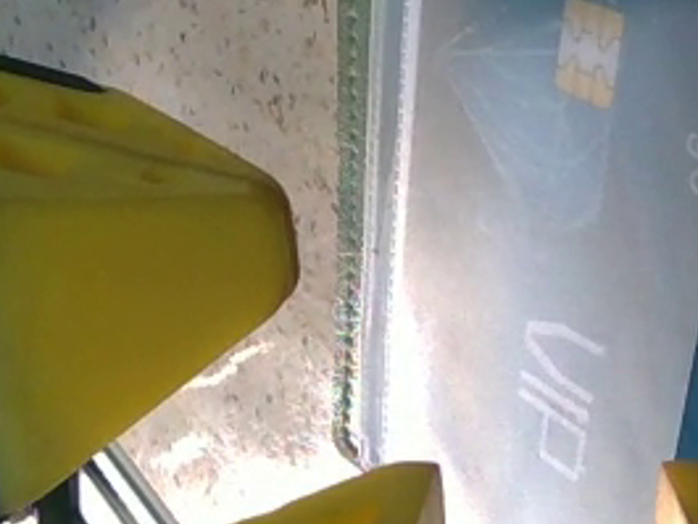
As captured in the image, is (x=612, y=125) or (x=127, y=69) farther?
(x=127, y=69)

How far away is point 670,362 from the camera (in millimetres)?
110

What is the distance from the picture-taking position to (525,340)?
0.424 feet

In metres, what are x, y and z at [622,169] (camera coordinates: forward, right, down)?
(0.108, 0.029, -0.010)

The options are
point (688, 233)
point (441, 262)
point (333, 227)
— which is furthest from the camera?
point (333, 227)

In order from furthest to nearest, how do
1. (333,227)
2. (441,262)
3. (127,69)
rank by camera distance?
(127,69) → (333,227) → (441,262)

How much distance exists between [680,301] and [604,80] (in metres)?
0.025

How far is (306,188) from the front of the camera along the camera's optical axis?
0.185 m

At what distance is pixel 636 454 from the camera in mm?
119

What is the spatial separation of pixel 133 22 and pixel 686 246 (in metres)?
0.157

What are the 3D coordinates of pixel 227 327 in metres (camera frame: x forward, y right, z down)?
(0.124, -0.013, 0.007)

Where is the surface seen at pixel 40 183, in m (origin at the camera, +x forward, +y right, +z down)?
(0.112, -0.031, -0.008)

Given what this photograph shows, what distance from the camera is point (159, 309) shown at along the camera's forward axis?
0.386 ft

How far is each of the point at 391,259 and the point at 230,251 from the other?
1.37 inches

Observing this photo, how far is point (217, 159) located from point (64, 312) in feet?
0.095

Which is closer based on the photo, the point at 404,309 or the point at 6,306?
the point at 6,306

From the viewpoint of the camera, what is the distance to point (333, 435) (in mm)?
198

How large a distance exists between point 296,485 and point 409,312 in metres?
0.080

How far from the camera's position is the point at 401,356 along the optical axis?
0.155 metres

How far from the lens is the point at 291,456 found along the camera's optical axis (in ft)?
0.710

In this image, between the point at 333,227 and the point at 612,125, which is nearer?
the point at 612,125

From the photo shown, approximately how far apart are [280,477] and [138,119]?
0.107 metres

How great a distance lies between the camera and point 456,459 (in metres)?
0.149
